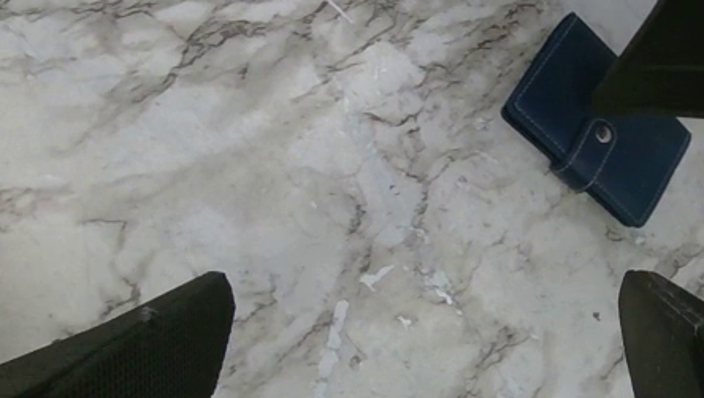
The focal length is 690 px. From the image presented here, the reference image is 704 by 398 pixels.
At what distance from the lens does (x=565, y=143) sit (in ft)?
1.156

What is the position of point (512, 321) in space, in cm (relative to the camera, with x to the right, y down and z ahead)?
(8.4, 6.3, 34.7)

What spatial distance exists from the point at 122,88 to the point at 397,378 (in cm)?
17.6

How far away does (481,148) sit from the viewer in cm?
35.4

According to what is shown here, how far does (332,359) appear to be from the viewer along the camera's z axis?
0.316 meters

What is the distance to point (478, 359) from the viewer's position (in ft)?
1.108

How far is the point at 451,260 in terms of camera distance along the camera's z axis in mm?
340

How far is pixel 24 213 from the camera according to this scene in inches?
11.29

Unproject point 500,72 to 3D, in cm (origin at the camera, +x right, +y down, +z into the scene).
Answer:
(8.0, -6.8, 36.3)

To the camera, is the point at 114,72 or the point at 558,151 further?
the point at 558,151

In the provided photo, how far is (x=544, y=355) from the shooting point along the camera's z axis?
350 mm

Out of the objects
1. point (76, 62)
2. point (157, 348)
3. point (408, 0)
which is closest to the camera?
point (157, 348)

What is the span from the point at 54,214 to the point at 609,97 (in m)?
0.253

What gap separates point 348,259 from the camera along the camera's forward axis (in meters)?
0.324

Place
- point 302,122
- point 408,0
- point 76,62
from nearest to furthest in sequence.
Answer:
point 76,62
point 302,122
point 408,0

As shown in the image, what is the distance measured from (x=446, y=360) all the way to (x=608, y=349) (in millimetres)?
100

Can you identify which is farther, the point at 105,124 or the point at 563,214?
the point at 563,214

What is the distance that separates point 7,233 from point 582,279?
0.886 ft

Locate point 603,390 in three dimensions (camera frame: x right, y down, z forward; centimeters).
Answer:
(13.7, 10.5, 35.9)

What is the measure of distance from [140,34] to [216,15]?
33 mm

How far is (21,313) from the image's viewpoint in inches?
11.11

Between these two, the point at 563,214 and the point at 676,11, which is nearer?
the point at 676,11

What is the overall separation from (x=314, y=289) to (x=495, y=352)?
99 millimetres
